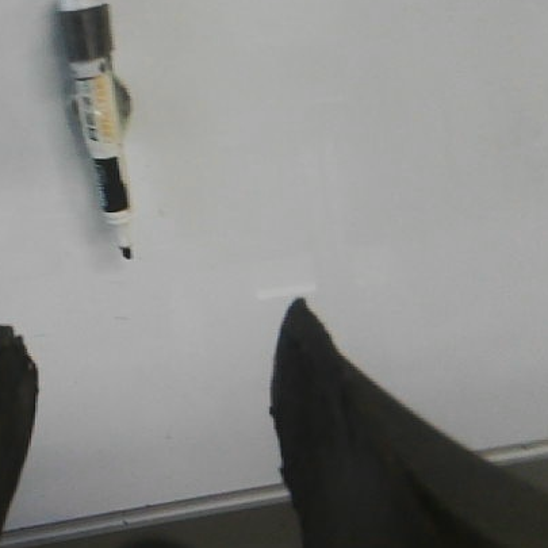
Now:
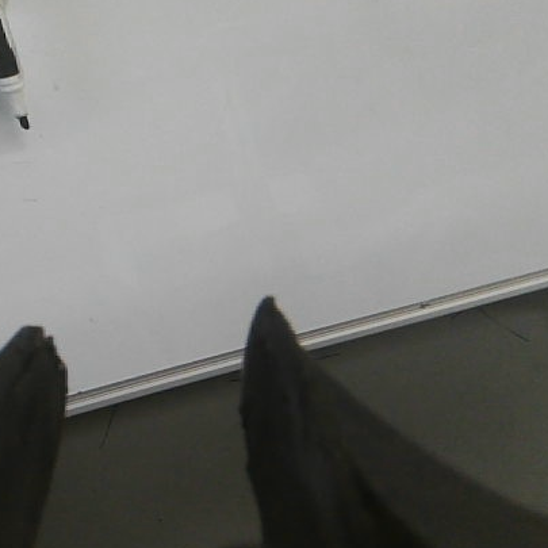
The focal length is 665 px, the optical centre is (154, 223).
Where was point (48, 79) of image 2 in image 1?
[155, 205]
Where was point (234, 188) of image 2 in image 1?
[335, 318]
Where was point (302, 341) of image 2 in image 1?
hidden
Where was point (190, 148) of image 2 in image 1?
[292, 277]
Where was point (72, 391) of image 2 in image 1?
[142, 501]
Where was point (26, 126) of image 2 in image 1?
[128, 256]
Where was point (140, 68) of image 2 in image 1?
[249, 199]
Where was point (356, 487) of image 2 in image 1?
on the gripper
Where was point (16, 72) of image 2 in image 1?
[126, 206]
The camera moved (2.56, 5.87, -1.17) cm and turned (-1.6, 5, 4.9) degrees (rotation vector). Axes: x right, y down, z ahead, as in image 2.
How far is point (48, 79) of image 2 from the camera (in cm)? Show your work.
In image 1: (155, 205)
Lens distortion: small
Corrected for the turn = (155, 205) rotated by (1.6, -5, -4.9) degrees = (95, 189)
Shift in y = 189 − 79 = 110 px
Pixels from centre = 189 − 223 = -34 px
Depth = (focal length × move down − pixels from centre × move ahead) ÷ shift = (665 × 5.87 − (-34) × (-1.17)) ÷ 110 = (3903.55 − 39.78) ÷ 110 = 3863.77 ÷ 110 = 35.1 cm
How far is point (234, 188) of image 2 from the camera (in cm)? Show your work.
In image 1: (335, 318)
Lens distortion: small
Corrected for the turn = (335, 318) rotated by (1.6, -5, -4.9) degrees = (280, 284)
Shift in y = 284 − 188 = 96 px
Pixels from centre = 284 − 223 = 61 px
Depth = (focal length × move down − pixels from centre × move ahead) ÷ shift = (665 × 5.87 − 61 × (-1.17)) ÷ 96 = (3903.55 − (-71.37)) ÷ 96 = 3974.92 ÷ 96 = 41.4 cm
